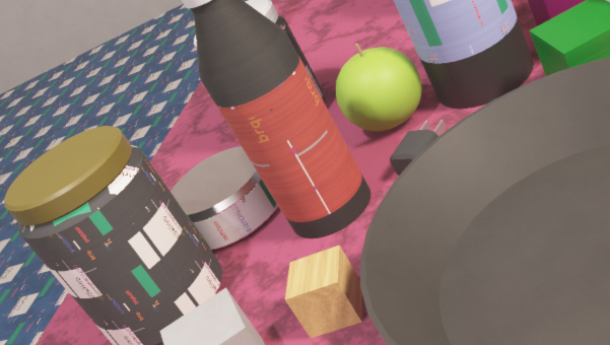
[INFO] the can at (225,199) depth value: 546 mm
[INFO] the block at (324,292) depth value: 425 mm
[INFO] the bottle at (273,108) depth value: 469 mm
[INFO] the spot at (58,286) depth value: 2095 mm
